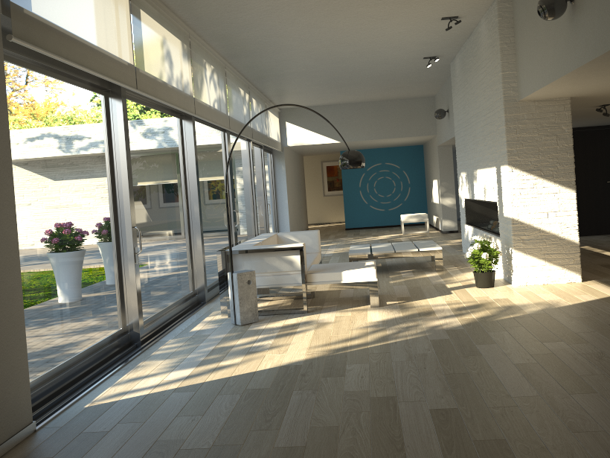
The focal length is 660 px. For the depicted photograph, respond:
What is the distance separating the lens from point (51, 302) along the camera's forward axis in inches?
169

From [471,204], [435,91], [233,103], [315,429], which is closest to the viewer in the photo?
[315,429]

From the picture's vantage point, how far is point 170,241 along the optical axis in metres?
6.63

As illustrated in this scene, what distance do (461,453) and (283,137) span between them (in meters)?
12.4

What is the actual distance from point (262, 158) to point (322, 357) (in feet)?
28.1

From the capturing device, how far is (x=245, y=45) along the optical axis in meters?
8.23

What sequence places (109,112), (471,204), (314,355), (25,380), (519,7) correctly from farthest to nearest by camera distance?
(471,204) → (519,7) → (109,112) → (314,355) → (25,380)

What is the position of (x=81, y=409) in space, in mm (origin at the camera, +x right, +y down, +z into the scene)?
(-1290, 1042, 3879)

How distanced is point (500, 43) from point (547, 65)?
48.7 inches

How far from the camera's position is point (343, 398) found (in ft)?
12.2

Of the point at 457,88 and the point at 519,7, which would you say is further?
the point at 457,88

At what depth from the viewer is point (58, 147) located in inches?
177

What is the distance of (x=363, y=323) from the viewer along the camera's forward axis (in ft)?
18.6

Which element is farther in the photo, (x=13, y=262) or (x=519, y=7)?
(x=519, y=7)

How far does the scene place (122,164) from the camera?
5418 mm

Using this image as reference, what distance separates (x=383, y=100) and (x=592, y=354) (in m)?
11.0

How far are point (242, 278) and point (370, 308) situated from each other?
50.4 inches

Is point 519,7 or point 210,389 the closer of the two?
point 210,389

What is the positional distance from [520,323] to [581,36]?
7.36 ft

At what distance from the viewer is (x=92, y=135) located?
5083 mm

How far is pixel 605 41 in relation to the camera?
4341 mm

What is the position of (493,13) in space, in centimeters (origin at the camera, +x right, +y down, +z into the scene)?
(204, -233, 700)

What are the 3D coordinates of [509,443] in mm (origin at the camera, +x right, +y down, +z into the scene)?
(900, 939, 2916)
